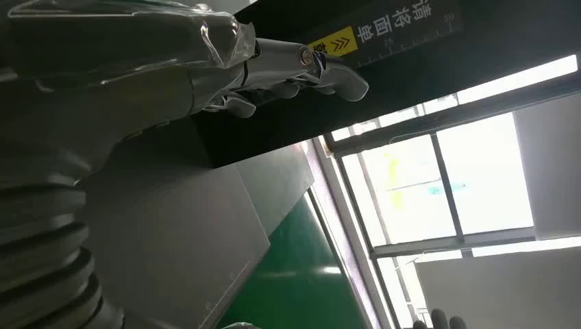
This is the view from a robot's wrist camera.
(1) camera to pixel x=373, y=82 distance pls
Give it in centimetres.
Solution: Maybe 25.7 centimetres.
